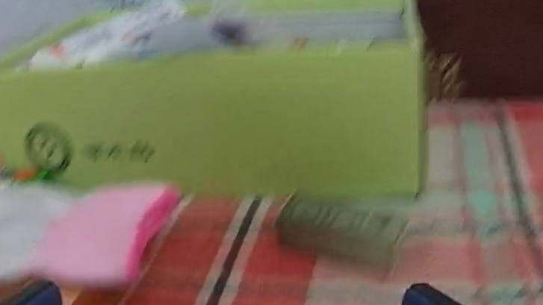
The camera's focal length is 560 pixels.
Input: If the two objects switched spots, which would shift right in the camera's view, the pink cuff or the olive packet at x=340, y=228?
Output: The pink cuff.
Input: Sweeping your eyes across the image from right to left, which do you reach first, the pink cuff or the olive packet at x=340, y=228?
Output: The olive packet.
